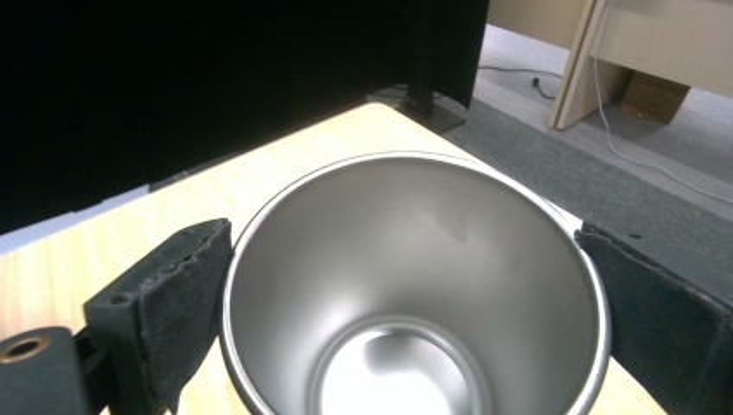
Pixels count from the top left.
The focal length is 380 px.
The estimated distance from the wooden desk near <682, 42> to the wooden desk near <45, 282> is 1635 mm.
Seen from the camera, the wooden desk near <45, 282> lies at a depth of 372 mm.
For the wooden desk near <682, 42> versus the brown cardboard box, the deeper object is the brown cardboard box.
